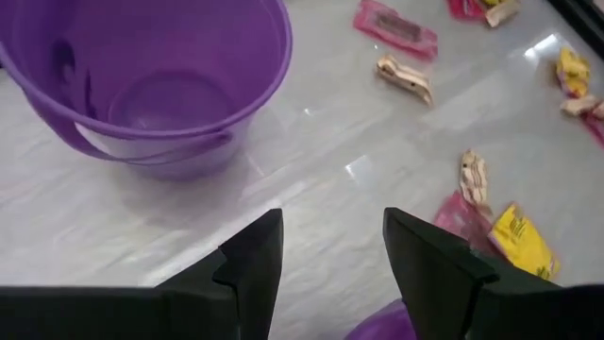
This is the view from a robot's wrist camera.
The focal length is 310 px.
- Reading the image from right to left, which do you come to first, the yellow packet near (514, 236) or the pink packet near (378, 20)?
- the yellow packet
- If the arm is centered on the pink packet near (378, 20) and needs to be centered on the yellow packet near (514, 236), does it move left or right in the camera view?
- right
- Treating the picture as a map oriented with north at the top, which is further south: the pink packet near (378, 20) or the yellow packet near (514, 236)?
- the yellow packet
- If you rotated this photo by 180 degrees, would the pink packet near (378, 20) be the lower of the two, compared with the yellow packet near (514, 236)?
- yes
